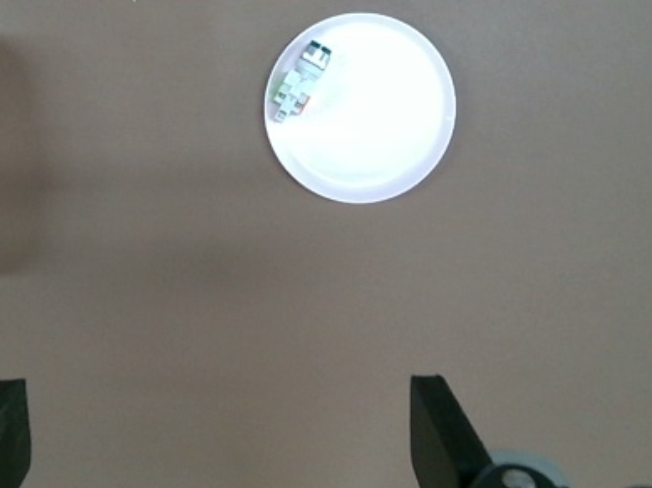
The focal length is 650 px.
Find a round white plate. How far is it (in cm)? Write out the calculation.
Pixel: (371, 133)
Endpoints: (265, 108), (455, 108)
Size in the image = 455 - 265 = 190 px
Real size ≈ 18.4 cm
Depth = focal length × real size / size in the image = 650 × 18.4 / 190 = 62.9 cm
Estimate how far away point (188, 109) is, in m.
0.664
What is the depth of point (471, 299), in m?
0.654
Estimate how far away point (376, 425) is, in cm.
67.5
